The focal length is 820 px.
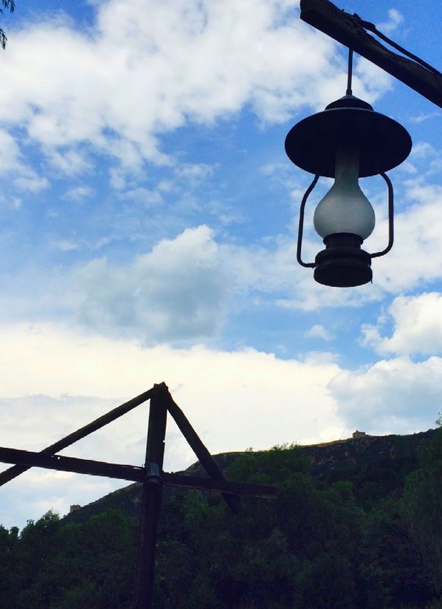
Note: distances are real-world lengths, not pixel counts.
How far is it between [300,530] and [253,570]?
479cm

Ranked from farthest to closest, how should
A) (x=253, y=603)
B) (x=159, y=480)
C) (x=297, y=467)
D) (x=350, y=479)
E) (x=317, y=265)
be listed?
(x=350, y=479)
(x=297, y=467)
(x=253, y=603)
(x=159, y=480)
(x=317, y=265)

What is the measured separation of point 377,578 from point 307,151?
45639 mm

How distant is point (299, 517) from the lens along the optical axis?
161 ft

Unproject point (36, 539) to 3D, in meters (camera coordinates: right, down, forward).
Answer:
(-13.92, 17.82, 63.06)

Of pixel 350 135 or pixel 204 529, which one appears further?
pixel 204 529

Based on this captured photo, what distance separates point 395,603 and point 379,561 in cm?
273

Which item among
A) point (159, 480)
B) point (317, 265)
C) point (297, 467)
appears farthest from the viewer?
point (297, 467)

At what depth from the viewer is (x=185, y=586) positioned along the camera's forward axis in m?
47.2

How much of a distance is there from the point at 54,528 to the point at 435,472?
3784cm

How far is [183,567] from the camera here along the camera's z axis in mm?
47878

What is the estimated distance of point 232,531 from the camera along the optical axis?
48998 millimetres

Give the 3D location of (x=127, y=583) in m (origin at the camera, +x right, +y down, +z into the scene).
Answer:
(-5.37, 16.08, 47.66)

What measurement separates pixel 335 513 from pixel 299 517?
223 centimetres

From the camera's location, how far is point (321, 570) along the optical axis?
4228cm

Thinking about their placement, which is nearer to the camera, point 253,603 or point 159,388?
point 159,388

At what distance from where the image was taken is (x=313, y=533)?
4834 cm

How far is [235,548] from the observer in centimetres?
4761

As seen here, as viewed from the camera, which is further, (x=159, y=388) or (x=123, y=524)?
(x=123, y=524)

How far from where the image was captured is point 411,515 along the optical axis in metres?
37.0

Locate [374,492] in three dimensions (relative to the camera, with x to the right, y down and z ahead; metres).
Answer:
(12.96, 15.92, 68.68)

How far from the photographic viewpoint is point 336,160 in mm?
3937

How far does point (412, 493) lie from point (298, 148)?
36309 mm
